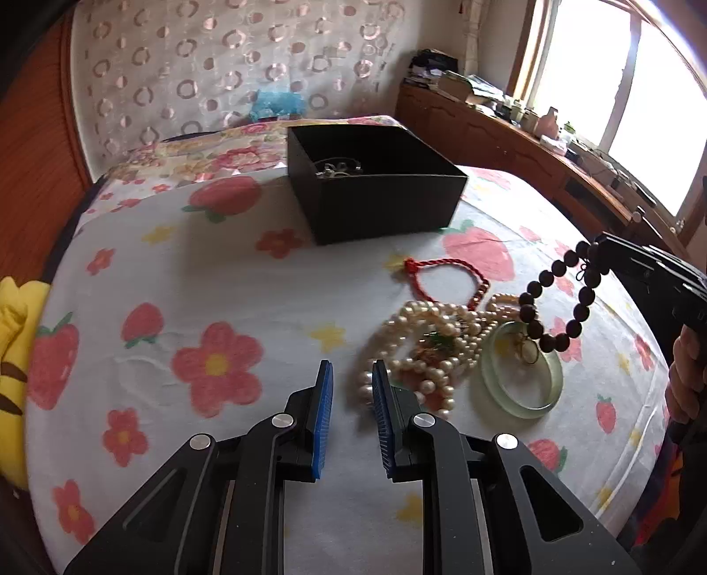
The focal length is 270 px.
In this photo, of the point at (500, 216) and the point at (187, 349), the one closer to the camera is the point at (187, 349).
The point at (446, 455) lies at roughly 6.1 cm from the camera.
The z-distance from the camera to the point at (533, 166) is 103.0 cm.
